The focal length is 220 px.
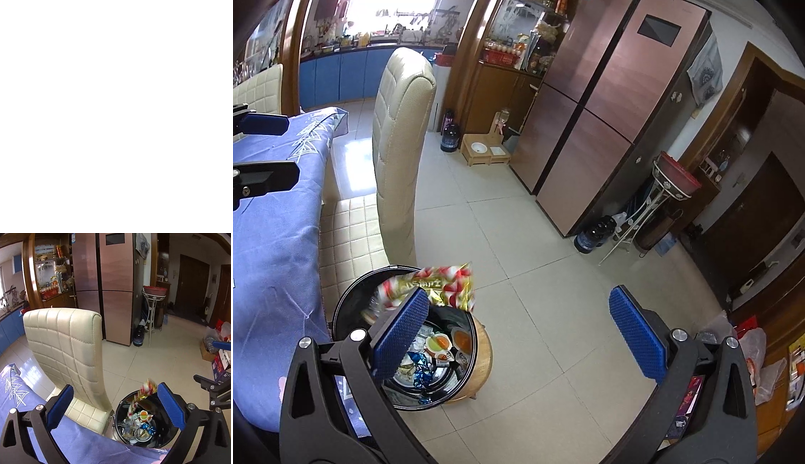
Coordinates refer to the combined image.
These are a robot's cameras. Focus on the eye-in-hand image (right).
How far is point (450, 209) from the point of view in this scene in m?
1.31

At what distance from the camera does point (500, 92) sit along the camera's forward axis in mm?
1487

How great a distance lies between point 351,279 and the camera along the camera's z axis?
0.45m

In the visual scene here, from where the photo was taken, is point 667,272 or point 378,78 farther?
point 378,78

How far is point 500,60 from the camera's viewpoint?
1.26m

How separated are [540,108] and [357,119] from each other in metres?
1.93

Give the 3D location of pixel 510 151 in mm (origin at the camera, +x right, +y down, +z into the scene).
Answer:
(-65, -675, 1830)

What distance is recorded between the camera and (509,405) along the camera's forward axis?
0.72 metres

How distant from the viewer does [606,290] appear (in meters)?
1.31

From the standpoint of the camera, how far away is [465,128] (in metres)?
1.61

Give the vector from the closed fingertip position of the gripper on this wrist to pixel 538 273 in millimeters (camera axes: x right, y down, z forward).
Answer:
(111, 209, 1096)

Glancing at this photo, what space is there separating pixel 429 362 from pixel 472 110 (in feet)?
5.43

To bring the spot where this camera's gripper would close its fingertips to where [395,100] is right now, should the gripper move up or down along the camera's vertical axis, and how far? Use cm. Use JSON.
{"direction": "up", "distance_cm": 19.1}

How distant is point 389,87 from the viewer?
32.7 centimetres

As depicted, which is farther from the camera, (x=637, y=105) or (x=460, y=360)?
(x=637, y=105)

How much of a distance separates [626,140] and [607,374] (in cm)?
122.6

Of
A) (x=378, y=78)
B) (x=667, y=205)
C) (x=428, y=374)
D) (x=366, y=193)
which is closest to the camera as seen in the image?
(x=428, y=374)

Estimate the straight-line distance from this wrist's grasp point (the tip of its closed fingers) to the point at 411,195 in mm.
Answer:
276

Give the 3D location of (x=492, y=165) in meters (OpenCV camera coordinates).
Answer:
(-0.215, -0.528, 1.760)

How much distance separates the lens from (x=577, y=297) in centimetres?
120.5

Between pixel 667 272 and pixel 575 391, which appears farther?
pixel 667 272

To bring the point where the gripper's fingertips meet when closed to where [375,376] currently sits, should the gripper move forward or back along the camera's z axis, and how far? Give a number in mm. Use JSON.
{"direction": "back", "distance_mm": 80}

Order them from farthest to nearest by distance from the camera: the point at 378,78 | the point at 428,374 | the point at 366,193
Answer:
1. the point at 378,78
2. the point at 366,193
3. the point at 428,374

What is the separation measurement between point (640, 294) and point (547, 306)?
2.650 ft

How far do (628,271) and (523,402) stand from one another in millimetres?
1192

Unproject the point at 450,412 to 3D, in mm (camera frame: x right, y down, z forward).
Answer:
(-270, 733, 625)

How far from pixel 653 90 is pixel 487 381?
150.3 cm
